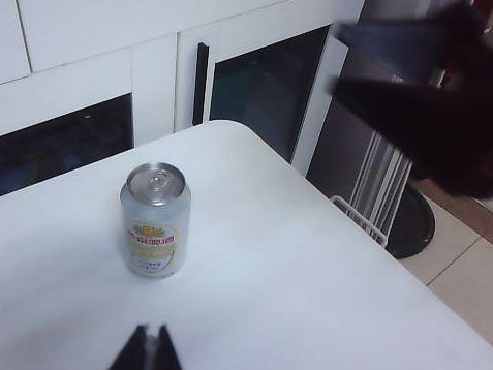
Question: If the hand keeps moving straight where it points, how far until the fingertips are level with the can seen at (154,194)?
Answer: ~0.283 m.

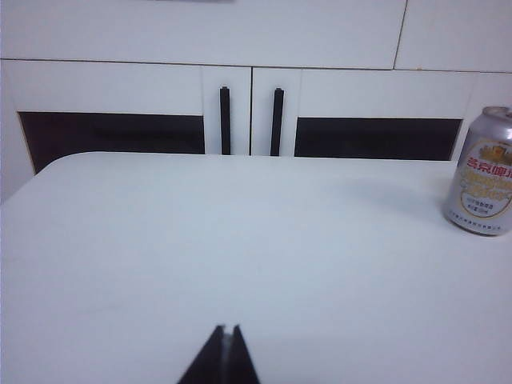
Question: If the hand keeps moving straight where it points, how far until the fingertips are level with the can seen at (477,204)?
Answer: ~0.241 m.

